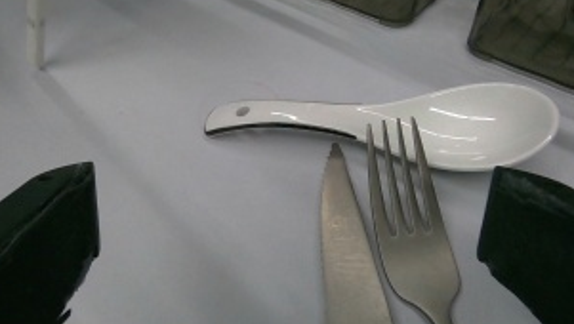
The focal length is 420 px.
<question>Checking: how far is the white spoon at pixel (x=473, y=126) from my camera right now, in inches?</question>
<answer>Roughly 6.6 in.</answer>
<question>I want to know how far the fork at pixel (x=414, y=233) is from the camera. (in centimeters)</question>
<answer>Roughly 14.9 cm.</answer>
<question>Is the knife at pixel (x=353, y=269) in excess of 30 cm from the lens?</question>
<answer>No.</answer>
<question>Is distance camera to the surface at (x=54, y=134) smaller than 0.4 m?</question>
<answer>Yes.</answer>
